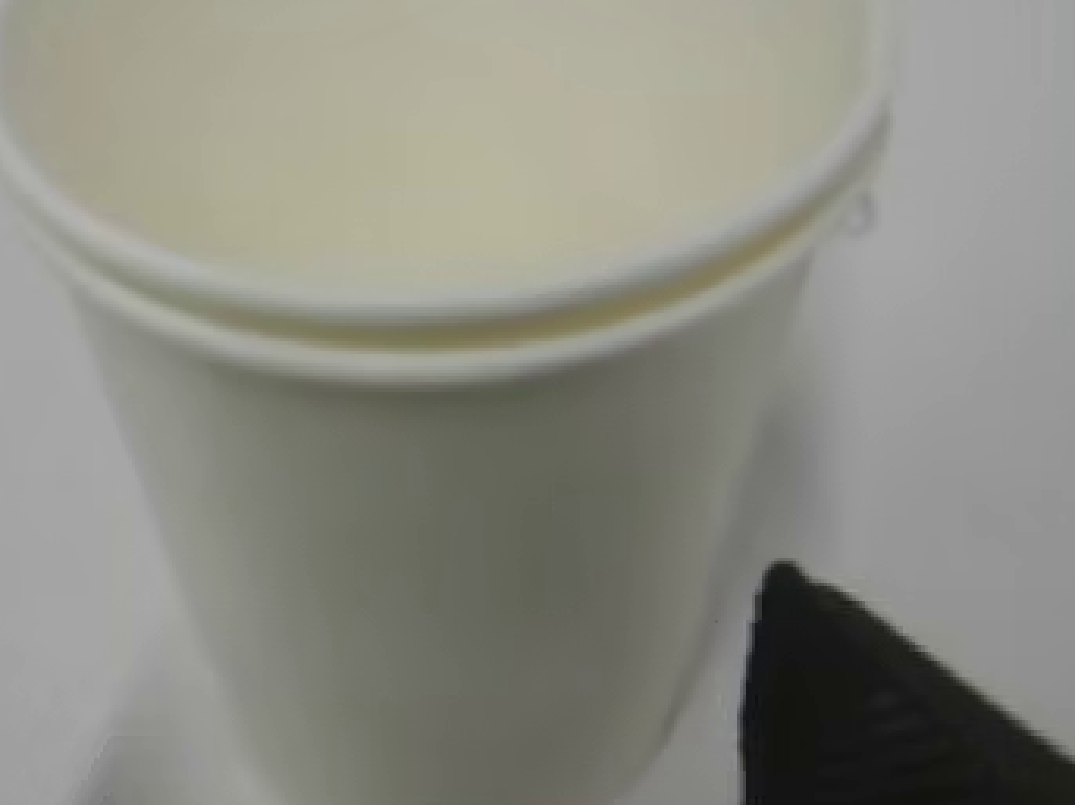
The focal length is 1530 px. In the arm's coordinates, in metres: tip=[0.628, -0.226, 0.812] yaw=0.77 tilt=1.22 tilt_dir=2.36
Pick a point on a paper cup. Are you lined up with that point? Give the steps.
Paper cup: pixel (437, 339)
Where the gripper would land if lowered straight down: (305, 685)
Error right in the image: about 0.011 m
Error up in the image: about 0.004 m
Image right, in the arm's axes = (cos(yaw), sin(yaw)) = (cos(0.77), sin(0.77)) = (0.718, 0.696)
Image up, in the arm's axes = (-sin(yaw), cos(yaw)) = (-0.696, 0.718)
Move = error right * image right + error up * image up = 0.011 * (0.718, 0.696) + 0.004 * (-0.696, 0.718) = (0.005, 0.011) m
New position = tip + move = (0.628, -0.226) + (0.005, 0.011) = (0.633, -0.215) m
Length of the move = sqrt(0.005^2 + 0.011^2) = 0.012 m
Lined up (within 0.02 m)? 0.012 < 0.02, so yes
